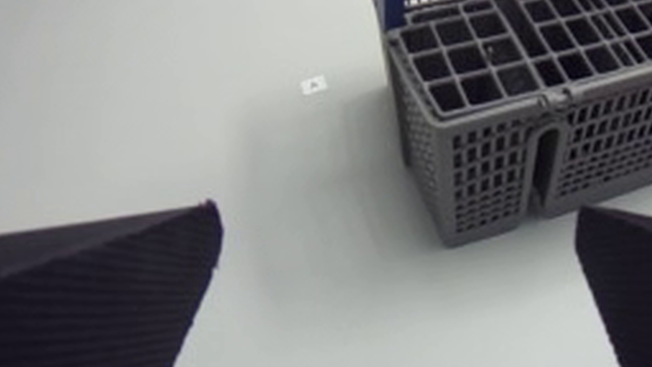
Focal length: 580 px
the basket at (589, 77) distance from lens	9 in
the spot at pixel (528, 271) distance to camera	12 in
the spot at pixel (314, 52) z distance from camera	18 in
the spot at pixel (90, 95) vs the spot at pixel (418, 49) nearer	the spot at pixel (418, 49)
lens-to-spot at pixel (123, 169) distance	16 in
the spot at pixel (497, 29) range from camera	11 in
